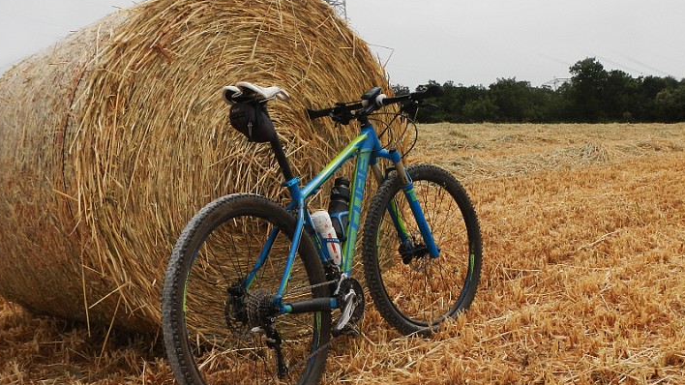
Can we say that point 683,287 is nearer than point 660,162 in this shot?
Yes

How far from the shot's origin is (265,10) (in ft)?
12.1

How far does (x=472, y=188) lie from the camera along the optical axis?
843 cm

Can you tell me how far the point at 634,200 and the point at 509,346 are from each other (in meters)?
4.36

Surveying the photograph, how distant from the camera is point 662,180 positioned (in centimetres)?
815

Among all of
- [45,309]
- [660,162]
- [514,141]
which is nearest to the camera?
[45,309]

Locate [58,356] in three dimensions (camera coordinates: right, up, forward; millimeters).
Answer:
(-1529, -884, 3344)

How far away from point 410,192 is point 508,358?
1.08 m

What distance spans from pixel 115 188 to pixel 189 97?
0.68m

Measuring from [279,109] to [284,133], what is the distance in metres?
0.15

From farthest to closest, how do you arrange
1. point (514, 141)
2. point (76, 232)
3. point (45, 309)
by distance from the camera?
1. point (514, 141)
2. point (45, 309)
3. point (76, 232)

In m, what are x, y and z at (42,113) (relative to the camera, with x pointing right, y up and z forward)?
(-1.49, 0.39, 3.07)

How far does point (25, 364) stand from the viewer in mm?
3227

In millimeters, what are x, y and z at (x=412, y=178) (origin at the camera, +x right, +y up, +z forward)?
(425, 85, 3621)

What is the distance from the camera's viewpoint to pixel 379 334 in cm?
341

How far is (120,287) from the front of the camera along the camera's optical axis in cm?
289

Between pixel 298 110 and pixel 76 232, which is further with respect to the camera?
pixel 298 110

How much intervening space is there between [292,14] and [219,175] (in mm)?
1145

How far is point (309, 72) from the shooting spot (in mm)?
3885

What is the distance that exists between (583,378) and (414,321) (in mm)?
1013

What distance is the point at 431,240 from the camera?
3.68 meters

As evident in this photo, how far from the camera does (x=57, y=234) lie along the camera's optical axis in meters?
2.94

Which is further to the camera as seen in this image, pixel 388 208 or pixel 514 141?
pixel 514 141
